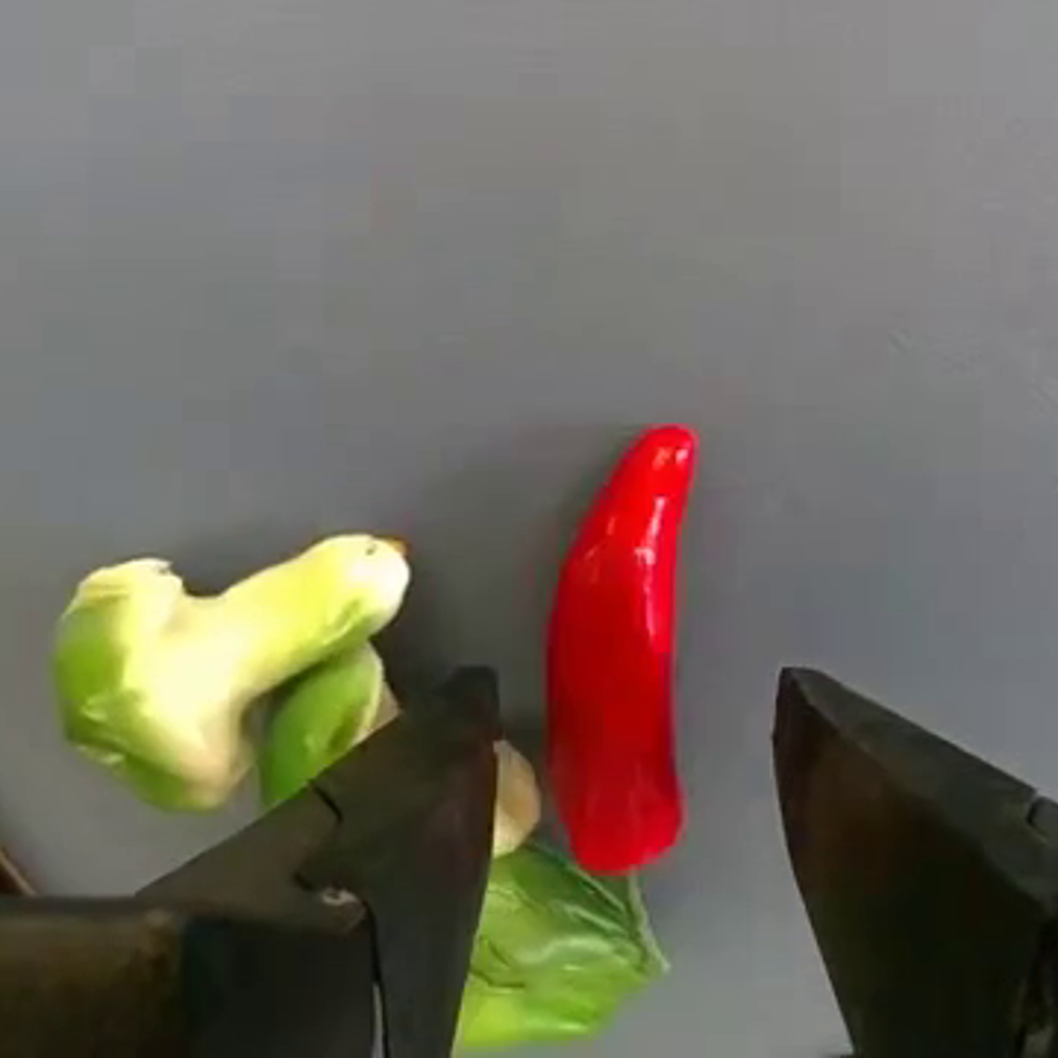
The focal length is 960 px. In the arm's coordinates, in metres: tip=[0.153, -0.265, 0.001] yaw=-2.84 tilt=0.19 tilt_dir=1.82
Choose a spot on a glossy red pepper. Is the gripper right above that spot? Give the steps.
Glossy red pepper: pixel (636, 559)
Where the gripper would land: (606, 683)
Offset right in the picture ≈ 0.003 m
Offset up in the picture ≈ 0.016 m
Picture right, in the arm's axes = (cos(yaw), sin(yaw)) = (cos(-2.84), sin(-2.84)) = (-0.955, -0.297)
Picture up, in the arm's axes = (-sin(yaw), cos(yaw)) = (0.297, -0.955)
Move = offset right * picture right + offset up * picture up = 0.003 * (-0.955, -0.297) + 0.016 * (0.297, -0.955) = (0.002, -0.016) m
Target = tip + move = (0.153, -0.265) + (0.002, -0.016) = (0.155, -0.281) m
Length of the move = sqrt(0.002^2 + (-0.016)^2) = 0.016 m
Lined up (within 0.02 m)? 0.016 < 0.02, so yes
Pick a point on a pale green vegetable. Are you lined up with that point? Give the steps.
Pale green vegetable: pixel (204, 662)
Where the gripper would land: (606, 683)
Offset right in the picture ≈ -0.045 m
Offset up in the picture ≈ 0.007 m
Picture right, in the arm's axes = (cos(yaw), sin(yaw)) = (cos(-2.84), sin(-2.84)) = (-0.955, -0.297)
Picture up, in the arm's axes = (-sin(yaw), cos(yaw)) = (0.297, -0.955)
Move = offset right * picture right + offset up * picture up = -0.045 * (-0.955, -0.297) + 0.007 * (0.297, -0.955) = (0.045, 0.007) m
Target = tip + move = (0.153, -0.265) + (0.045, 0.007) = (0.198, -0.258) m
Length of the move = sqrt(0.045^2 + 0.007^2) = 0.046 m
Lined up (within 0.02 m)? 0.046 >= 0.02, so no
